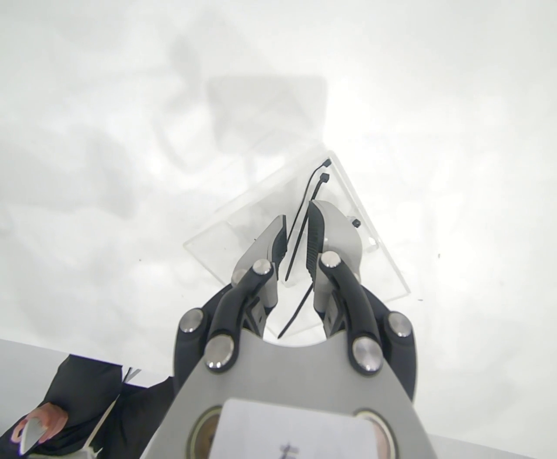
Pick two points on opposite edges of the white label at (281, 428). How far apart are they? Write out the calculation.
True size ~ 3.8 cm
Edges: (217, 428), (373, 428)
Apparent size = 373 - 217 = 156 px
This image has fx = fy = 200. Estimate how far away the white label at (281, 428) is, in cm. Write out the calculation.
Distance from the camera = focal length * true size / apparent size = 200 * 3.8 / 156 = 4.9 cm
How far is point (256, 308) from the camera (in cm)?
7.8
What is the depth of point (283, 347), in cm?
6.3
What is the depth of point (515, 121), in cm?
10.6
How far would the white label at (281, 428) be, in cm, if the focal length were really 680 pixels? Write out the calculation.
Distance from the camera = focal length * true size / apparent size = 680 * 3.8 / 156 = 16.6 cm
